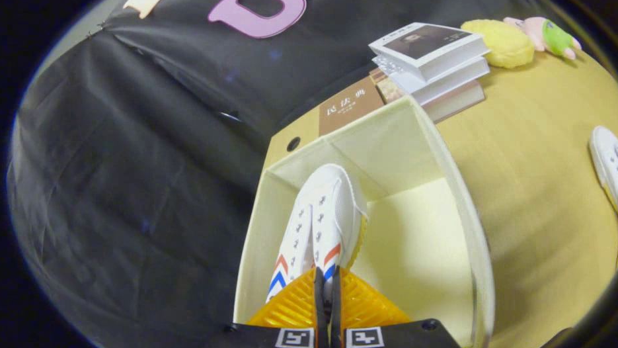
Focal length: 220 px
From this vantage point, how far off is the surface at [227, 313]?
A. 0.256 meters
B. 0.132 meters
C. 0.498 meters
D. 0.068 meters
C.
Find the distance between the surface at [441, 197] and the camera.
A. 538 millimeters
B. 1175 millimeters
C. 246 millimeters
C.
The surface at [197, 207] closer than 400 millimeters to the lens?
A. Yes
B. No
B.
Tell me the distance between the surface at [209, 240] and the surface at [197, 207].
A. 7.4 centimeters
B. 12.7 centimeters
B.
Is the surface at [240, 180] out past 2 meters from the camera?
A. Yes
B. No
B.
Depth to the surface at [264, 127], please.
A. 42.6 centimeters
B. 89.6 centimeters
B.
